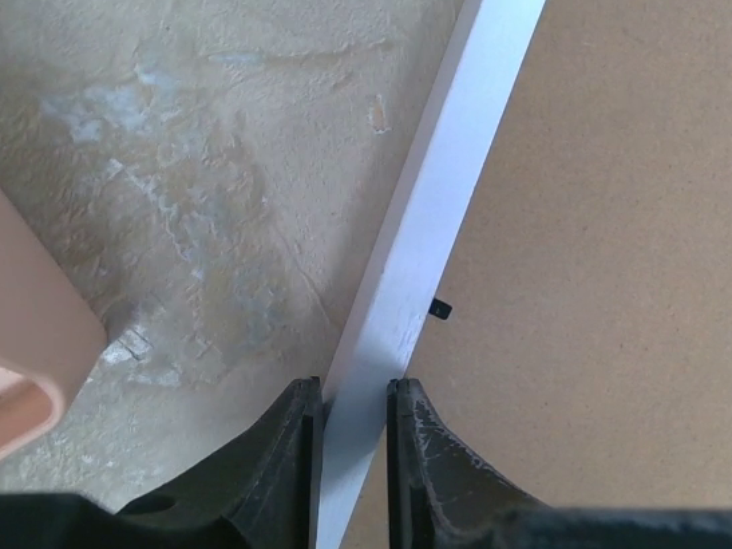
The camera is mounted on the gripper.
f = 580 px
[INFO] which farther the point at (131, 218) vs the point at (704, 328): The point at (704, 328)
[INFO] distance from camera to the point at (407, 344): 15.2 centimeters
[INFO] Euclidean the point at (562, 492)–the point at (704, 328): 6.8 centimeters
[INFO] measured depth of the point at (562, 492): 17.4 centimeters
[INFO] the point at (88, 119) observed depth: 13.2 centimeters
